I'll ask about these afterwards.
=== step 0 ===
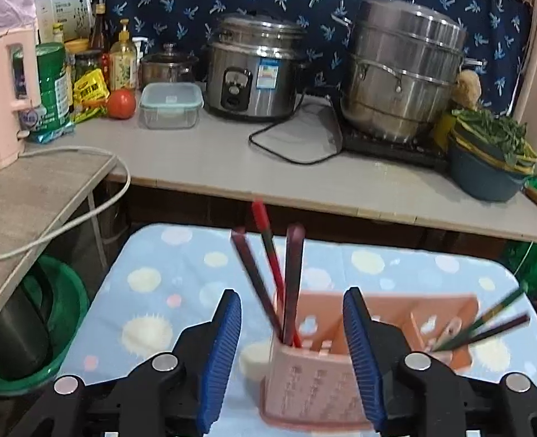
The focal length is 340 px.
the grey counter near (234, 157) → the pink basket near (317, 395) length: 51 cm.
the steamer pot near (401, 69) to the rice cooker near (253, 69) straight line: 33 cm.
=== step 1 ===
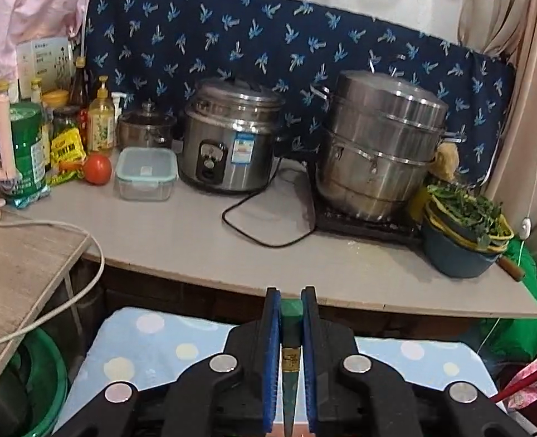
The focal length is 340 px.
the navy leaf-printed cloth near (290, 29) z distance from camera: 89 cm.
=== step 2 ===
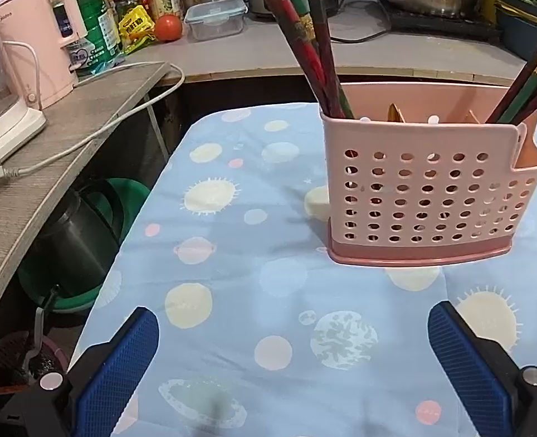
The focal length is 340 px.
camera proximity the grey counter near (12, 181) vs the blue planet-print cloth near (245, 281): The blue planet-print cloth.
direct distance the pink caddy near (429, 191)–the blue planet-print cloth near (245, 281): 18 cm.
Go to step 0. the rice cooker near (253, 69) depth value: 74 cm.
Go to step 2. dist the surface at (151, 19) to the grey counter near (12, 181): 73 cm.
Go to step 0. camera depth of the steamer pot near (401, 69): 64 cm.
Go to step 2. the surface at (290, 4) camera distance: 15 cm.
